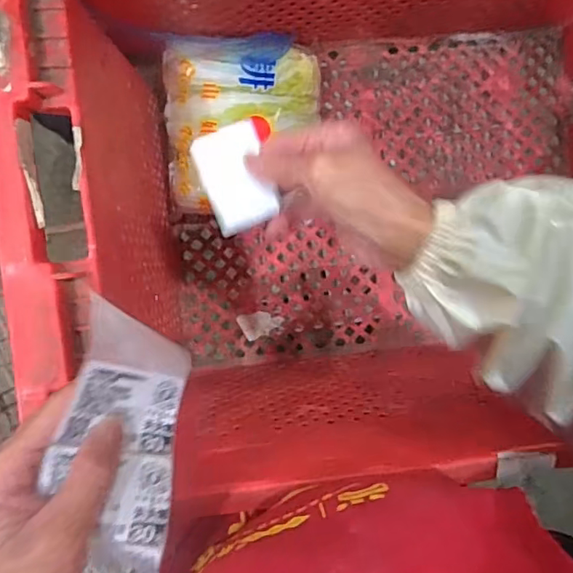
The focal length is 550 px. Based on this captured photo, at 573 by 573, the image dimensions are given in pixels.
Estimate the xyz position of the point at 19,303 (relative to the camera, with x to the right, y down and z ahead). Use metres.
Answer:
(-0.158, 0.010, 0.324)

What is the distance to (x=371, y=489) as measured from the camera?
11.20 inches

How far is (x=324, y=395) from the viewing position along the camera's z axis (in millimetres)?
506

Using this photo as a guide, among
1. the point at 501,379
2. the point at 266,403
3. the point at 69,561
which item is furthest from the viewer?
the point at 266,403

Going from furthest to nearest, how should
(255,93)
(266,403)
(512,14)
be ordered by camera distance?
(512,14), (255,93), (266,403)

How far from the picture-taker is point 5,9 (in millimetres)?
312

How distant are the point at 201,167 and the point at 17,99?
0.364ft

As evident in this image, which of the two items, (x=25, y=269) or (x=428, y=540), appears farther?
(x=25, y=269)

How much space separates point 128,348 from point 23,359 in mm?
102

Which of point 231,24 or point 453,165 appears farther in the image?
point 453,165

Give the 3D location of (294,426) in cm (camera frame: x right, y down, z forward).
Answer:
(0.6, 11.1, 43.5)

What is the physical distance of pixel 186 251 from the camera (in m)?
0.63

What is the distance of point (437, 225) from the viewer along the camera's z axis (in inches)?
11.72

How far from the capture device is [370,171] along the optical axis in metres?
0.30

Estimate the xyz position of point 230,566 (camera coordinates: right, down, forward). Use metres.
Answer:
(-0.026, 0.130, 0.255)

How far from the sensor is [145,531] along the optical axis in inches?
10.01

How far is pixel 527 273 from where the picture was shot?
0.27m

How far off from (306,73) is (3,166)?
1.135 ft

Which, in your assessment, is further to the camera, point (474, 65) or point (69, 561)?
point (474, 65)

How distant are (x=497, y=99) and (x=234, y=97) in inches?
13.10

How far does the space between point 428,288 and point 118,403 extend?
0.17m

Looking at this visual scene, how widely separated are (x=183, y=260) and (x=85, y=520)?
0.42 metres

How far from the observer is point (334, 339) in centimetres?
65.5
